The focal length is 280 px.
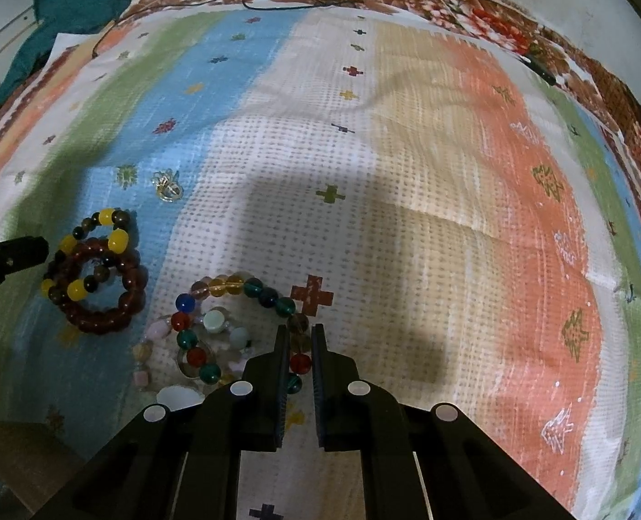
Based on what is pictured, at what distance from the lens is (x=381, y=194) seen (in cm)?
15.7

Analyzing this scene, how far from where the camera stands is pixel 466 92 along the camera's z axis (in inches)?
8.92

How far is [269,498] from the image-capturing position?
0.093m

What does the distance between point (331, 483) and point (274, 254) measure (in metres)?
0.117

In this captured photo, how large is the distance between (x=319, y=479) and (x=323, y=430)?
0.063 m

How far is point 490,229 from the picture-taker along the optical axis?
156 millimetres

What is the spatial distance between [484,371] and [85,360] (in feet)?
0.740

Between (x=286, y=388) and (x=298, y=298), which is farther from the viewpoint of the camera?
(x=298, y=298)

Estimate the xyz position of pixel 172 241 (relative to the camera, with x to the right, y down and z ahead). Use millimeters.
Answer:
(-83, -11, 142)

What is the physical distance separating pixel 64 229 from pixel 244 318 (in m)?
0.162

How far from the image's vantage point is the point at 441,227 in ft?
0.500

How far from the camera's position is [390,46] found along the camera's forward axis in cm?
25.9

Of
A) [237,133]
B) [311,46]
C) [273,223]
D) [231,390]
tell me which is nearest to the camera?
[231,390]

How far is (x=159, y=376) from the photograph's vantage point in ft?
0.374

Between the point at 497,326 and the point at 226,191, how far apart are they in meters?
0.176

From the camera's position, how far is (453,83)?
23.2 centimetres

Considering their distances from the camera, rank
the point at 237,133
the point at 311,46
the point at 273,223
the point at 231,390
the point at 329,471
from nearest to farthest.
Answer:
the point at 231,390 → the point at 329,471 → the point at 273,223 → the point at 237,133 → the point at 311,46

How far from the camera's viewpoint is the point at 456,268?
143 millimetres

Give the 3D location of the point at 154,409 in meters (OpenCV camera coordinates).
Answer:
(-0.046, 0.042, 0.060)

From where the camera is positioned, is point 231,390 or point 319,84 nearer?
point 231,390

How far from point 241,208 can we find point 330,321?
0.078 m

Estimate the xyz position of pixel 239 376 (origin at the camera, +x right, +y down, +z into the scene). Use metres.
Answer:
(-0.036, 0.053, 0.116)

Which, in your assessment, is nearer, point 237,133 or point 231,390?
point 231,390
